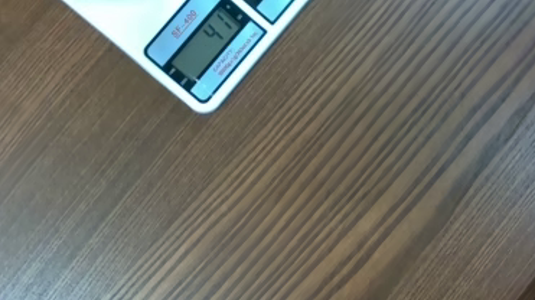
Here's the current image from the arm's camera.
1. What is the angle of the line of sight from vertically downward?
7°
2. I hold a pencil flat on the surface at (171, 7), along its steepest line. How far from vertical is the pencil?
86°
